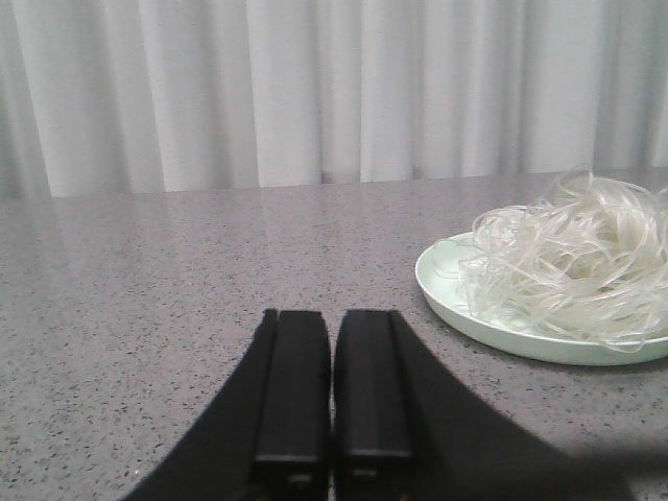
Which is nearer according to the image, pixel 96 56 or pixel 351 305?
pixel 351 305

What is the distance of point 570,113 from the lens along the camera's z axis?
0.717m

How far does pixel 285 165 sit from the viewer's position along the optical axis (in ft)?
2.400

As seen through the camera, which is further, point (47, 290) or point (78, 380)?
point (47, 290)

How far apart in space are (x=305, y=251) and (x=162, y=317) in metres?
0.155

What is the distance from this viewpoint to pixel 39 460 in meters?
0.241

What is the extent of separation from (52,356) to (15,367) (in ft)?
0.069

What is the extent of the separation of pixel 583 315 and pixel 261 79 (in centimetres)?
53.8

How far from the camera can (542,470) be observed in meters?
0.062

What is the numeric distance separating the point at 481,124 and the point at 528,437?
0.693 meters

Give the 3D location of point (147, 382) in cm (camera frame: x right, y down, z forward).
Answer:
(-10.7, 8.9, 29.5)

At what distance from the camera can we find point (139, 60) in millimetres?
702

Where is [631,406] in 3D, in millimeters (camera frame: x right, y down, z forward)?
(145, 88, 253)

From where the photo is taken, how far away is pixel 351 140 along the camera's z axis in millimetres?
737

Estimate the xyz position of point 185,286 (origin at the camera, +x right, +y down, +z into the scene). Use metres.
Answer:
(-0.124, 0.049, 0.424)

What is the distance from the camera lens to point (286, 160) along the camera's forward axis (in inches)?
28.73

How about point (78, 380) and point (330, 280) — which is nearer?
point (78, 380)

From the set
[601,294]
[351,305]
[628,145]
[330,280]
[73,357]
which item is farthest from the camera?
[628,145]

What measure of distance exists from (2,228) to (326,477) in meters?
0.691

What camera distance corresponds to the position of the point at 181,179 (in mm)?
746

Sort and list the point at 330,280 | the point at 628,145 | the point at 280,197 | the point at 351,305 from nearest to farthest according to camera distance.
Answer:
the point at 351,305 → the point at 330,280 → the point at 280,197 → the point at 628,145

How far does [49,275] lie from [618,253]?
45.9cm

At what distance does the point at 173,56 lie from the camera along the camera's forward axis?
27.17 inches
